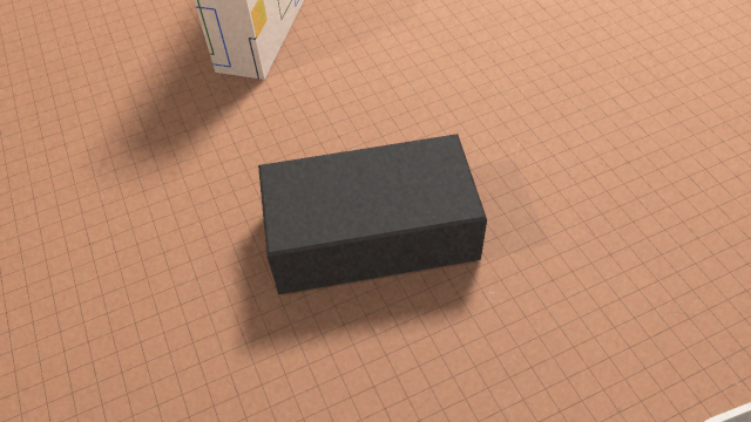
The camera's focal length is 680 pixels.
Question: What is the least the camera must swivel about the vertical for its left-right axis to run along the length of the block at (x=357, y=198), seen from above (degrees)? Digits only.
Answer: 10

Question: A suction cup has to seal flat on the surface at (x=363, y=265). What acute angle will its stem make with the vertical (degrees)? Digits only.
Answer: 90

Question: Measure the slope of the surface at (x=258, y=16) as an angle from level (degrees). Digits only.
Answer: 90

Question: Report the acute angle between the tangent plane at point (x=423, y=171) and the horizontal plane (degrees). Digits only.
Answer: 0

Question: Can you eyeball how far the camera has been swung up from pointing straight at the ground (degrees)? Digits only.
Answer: 37

